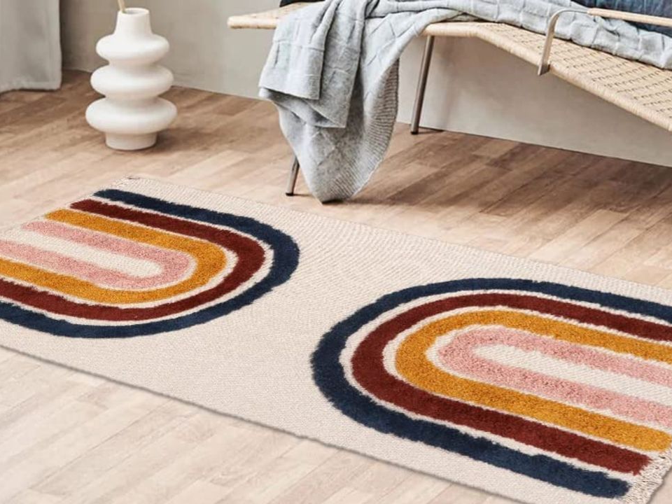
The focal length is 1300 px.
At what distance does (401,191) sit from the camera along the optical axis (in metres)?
3.08

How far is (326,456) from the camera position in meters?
1.97

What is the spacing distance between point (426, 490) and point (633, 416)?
40cm

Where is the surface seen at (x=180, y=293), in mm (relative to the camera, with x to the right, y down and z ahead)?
(-302, 81, 2523)

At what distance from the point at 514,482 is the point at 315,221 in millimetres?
1123

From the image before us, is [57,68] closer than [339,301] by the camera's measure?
No

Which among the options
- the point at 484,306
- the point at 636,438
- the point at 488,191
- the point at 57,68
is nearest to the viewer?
the point at 636,438

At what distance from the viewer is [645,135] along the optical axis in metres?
3.25

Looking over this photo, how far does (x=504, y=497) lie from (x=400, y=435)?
0.73ft

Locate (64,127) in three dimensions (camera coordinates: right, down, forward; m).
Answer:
(-0.74, -0.34, 3.54)

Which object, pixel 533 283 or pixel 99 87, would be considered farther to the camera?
pixel 99 87

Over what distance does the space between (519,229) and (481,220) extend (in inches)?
3.7

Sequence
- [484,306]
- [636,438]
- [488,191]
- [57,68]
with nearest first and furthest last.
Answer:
[636,438] → [484,306] → [488,191] → [57,68]

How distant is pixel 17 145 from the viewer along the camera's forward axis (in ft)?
11.2

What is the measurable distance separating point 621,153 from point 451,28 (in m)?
0.73

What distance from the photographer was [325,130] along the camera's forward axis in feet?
9.68

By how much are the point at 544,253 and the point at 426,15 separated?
23.1 inches

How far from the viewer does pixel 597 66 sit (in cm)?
276

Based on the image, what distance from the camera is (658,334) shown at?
7.69ft

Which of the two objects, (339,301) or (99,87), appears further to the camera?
(99,87)

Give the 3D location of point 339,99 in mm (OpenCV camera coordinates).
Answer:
(7, -340, 2893)

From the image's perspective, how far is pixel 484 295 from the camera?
250cm

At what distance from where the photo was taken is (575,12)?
2867mm
